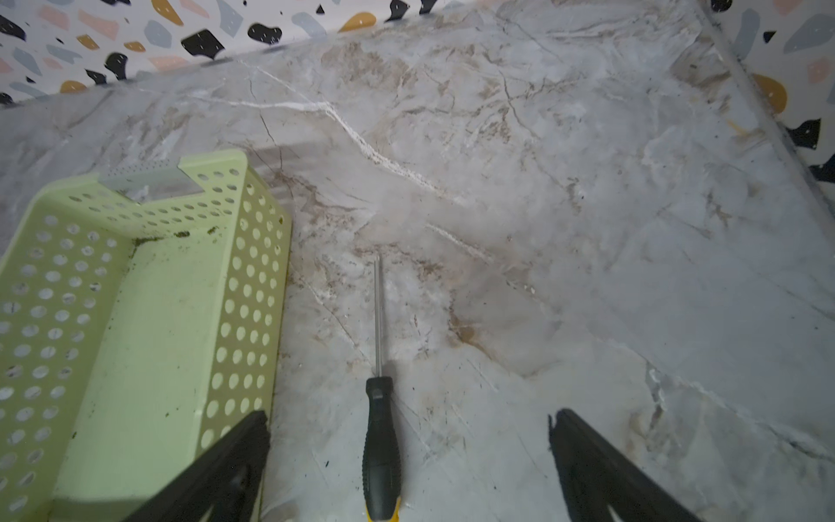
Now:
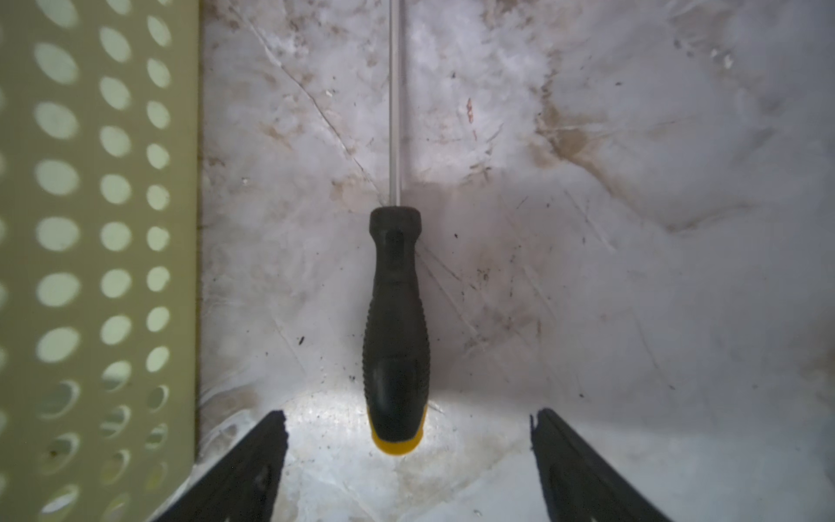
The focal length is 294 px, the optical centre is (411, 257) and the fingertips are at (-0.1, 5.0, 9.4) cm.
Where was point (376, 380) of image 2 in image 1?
[371, 482]
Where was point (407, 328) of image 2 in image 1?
[388, 447]
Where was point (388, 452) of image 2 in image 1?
out of view
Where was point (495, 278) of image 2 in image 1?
[436, 413]
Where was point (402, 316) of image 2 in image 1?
[383, 439]
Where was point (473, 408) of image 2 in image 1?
[432, 503]
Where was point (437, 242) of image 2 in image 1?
[403, 393]
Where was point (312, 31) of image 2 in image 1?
[338, 287]
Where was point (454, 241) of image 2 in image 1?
[412, 392]
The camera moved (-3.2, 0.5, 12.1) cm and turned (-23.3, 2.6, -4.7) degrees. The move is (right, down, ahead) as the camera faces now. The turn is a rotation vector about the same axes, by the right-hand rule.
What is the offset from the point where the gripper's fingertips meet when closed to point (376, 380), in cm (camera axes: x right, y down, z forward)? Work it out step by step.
In image 1: (371, 482)
Lens distortion: small, but non-square pixels can throw off triangulation
Depth by eye ≈ 10.2 cm
Right of the camera ≈ -1.2 cm
Down from the camera ≈ 4.0 cm
From the fingertips = (right, down, depth) - fingertips = (-1.2, 4.0, 10.2) - (-0.1, 5.0, 9.4) = (-1.1, -1.0, 0.8) cm
Is that point where the fingertips would close? maybe
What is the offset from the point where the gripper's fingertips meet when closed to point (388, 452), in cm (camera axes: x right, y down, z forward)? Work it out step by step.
In image 1: out of view, so can't triangulate
Depth by eye ≈ 10.7 cm
Right of the camera ≈ -0.8 cm
Down from the camera ≈ 6.6 cm
From the fingertips = (right, down, depth) - fingertips = (-0.8, 6.6, 10.7) - (-0.1, 5.0, 9.4) = (-0.7, 1.6, 1.3) cm
Is that point where the fingertips would close? no
